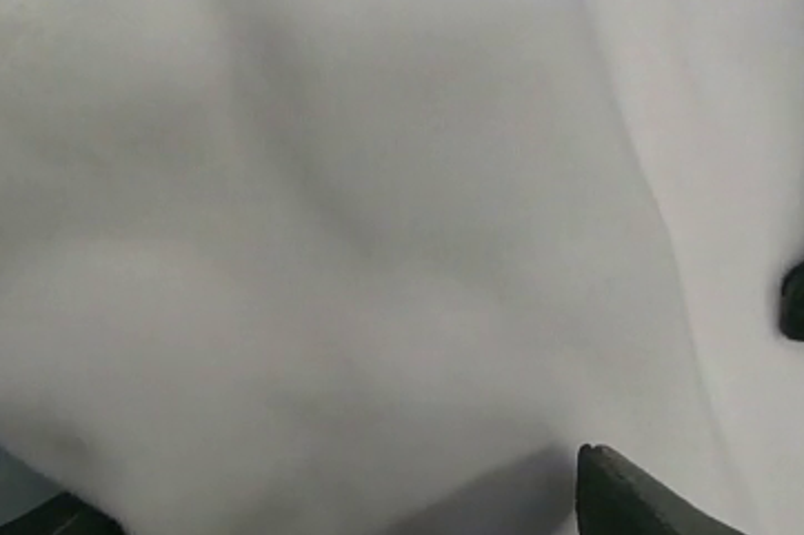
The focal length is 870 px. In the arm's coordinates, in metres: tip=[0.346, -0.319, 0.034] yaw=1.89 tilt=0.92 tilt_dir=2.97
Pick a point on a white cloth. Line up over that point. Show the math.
White cloth: pixel (316, 156)
Going straight down, the gripper lands at: (375, 463)
Gap right in the image ≈ -0.016 m
Gap up in the image ≈ 0.050 m
Image right, in the arm's axes = (cos(yaw), sin(yaw)) = (cos(1.89), sin(1.89)) = (-0.314, 0.949)
Image up, in the arm's axes = (-sin(yaw), cos(yaw)) = (-0.949, -0.314)
Move = gap right · image right + gap up · image up = -0.016 · (-0.314, 0.949) + 0.050 · (-0.949, -0.314) = (-0.042, -0.031) m
Goal = tip + move = (0.346, -0.319) + (-0.042, -0.031) = (0.304, -0.350) m
Distance to move = √((-0.042)² + (-0.031)²) = 0.052 m
Already lined up (within 0.02 m)? 0.052 ≥ 0.02, so no
